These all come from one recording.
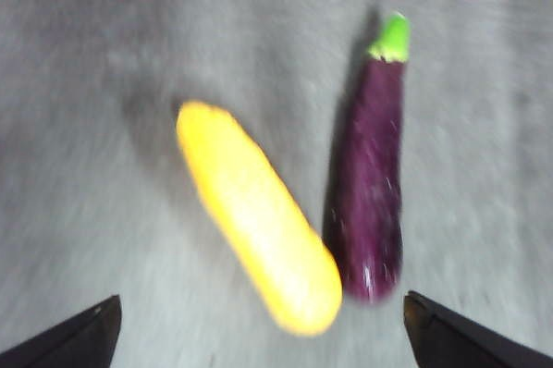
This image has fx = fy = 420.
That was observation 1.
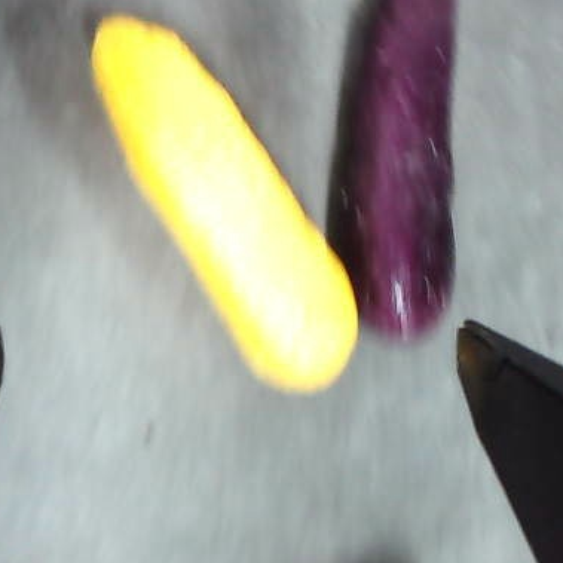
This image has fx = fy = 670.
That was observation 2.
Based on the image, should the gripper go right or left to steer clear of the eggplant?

Left.

